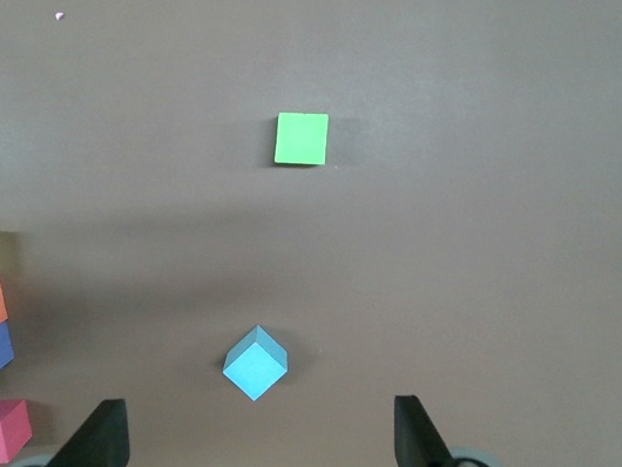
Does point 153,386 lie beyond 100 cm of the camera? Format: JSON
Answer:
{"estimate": false}
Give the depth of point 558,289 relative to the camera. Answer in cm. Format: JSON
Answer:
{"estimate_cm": 65.0}
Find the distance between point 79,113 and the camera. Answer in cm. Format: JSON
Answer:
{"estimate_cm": 56.9}
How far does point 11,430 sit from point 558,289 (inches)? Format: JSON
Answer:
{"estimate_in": 30.7}
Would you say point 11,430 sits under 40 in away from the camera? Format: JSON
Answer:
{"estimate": true}
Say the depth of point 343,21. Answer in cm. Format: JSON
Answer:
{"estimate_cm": 57.2}
